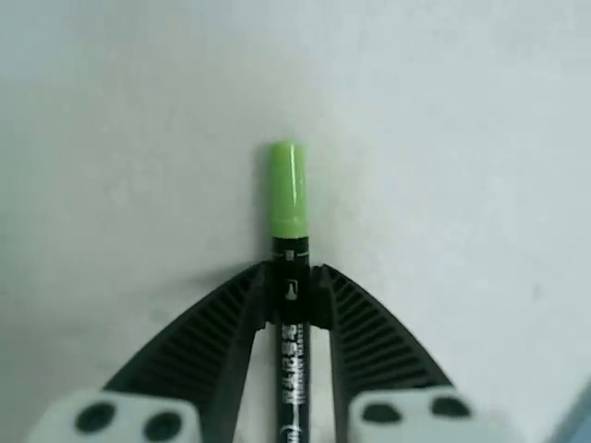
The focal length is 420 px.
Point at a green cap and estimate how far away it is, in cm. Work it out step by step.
Pixel: (288, 185)
Edge pixels: (286, 141), (288, 238)
Apparent size = √((288 − 286)² + (238 − 141)²) = 97 px
True size ≈ 2.9 cm
Distance = focal length × true size / apparent size = 420 × 2.9 / 97 = 12.6 cm
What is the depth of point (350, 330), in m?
0.100
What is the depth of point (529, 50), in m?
0.125
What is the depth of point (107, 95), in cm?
11.6
